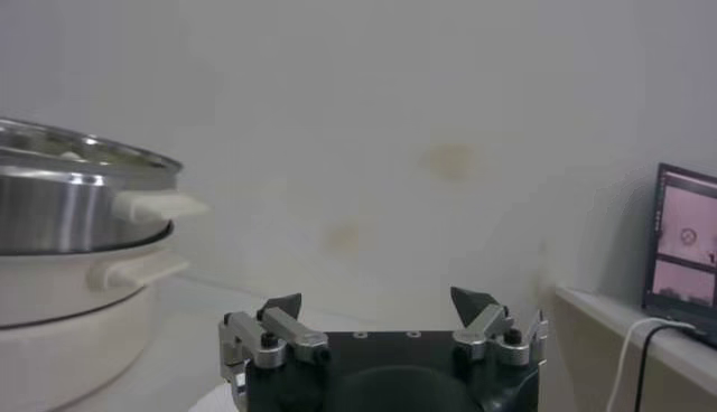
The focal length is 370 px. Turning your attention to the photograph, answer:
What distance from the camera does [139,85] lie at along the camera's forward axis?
628 mm

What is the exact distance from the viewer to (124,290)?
0.347 meters

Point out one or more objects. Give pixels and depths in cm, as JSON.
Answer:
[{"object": "steamer", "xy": [67, 213], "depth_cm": 27.7}]

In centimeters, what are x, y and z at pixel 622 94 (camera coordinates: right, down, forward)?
(46.6, -21.1, 65.2)

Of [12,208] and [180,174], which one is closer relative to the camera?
[12,208]

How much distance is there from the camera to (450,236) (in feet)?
2.199

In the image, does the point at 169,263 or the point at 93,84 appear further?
the point at 93,84

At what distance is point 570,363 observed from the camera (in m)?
0.667

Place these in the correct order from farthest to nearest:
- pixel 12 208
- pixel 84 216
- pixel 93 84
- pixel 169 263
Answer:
1. pixel 93 84
2. pixel 169 263
3. pixel 84 216
4. pixel 12 208

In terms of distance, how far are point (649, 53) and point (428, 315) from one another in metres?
0.610

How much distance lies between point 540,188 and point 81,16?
848mm

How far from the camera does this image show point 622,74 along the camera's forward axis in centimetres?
64.7

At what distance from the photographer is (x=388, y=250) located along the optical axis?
668 mm

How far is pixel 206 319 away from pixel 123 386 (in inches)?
6.68

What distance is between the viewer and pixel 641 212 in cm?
68.2

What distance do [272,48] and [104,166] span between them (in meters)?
0.415

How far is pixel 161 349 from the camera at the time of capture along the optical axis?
440 mm

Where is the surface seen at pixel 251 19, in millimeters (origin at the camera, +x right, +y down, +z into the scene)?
(-187, -329, 623)
